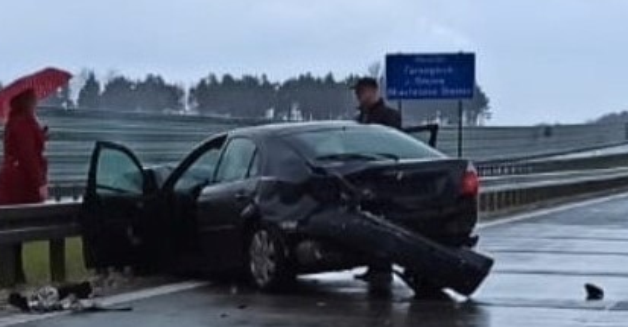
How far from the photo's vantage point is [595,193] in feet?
152

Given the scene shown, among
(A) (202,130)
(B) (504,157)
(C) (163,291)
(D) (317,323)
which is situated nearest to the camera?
(D) (317,323)

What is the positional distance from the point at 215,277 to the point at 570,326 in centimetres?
471

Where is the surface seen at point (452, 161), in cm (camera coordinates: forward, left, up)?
(1441, -117, 1)

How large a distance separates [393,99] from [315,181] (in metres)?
20.7

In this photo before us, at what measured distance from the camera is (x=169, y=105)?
58.4 meters

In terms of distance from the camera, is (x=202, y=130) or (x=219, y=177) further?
(x=202, y=130)

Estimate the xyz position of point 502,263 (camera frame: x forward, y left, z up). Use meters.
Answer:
(18.31, -2.03, -1.08)

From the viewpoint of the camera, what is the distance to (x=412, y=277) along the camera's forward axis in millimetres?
14250

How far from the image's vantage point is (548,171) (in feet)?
233

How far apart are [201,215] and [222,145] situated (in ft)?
2.67

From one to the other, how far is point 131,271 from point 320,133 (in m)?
2.75

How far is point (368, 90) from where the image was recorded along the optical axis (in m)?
17.5

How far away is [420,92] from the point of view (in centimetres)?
3416

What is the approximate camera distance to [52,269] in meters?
16.2

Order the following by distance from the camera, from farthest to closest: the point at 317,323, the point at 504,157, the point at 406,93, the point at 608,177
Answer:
the point at 504,157, the point at 608,177, the point at 406,93, the point at 317,323

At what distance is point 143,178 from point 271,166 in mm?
1901

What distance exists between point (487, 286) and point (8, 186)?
477 cm

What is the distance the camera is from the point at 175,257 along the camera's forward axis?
15.9 m

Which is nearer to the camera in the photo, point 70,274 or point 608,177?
point 70,274

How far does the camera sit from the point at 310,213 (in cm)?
1402

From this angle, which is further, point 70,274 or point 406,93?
point 406,93

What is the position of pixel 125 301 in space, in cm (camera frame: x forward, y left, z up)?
(1402, 156, -115)
